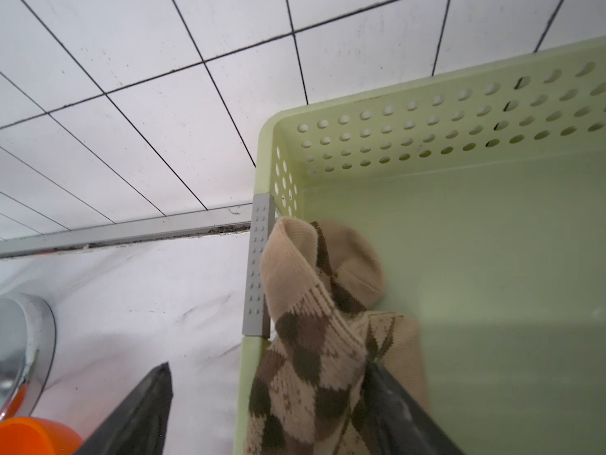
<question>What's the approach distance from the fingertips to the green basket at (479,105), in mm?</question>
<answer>129 mm.</answer>
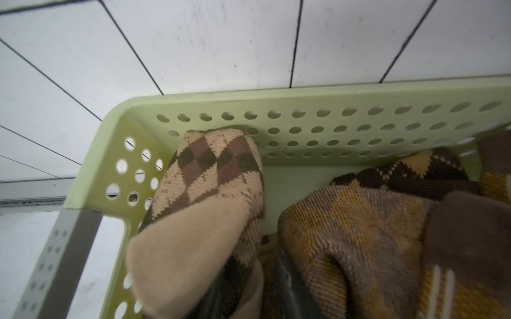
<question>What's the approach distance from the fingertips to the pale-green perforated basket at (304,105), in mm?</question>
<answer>45 mm.</answer>
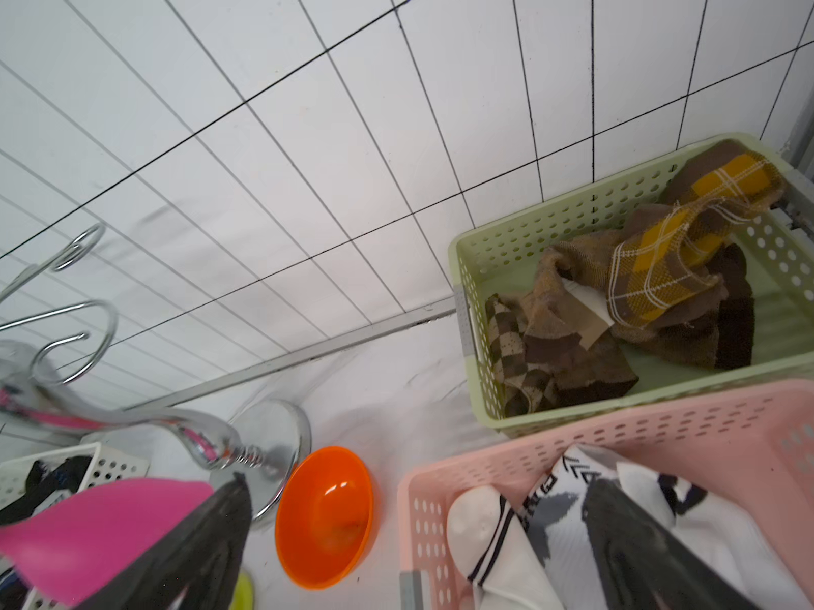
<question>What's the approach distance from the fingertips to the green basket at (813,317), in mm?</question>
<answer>190 mm.</answer>
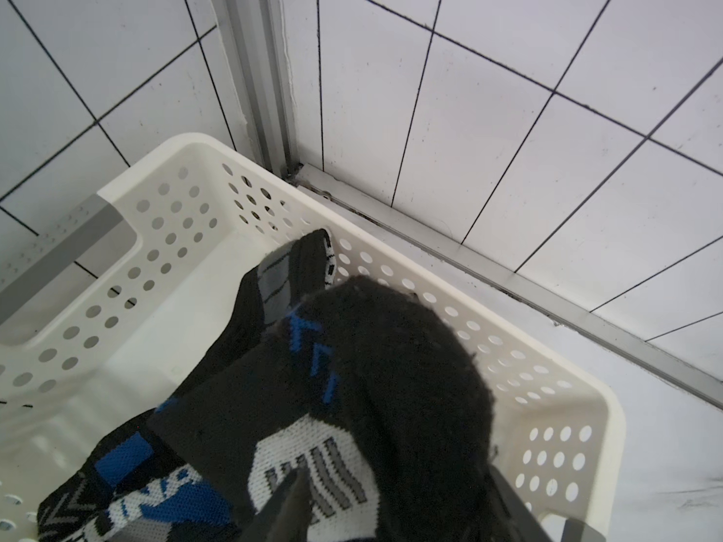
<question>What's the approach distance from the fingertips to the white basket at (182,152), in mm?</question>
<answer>153 mm.</answer>
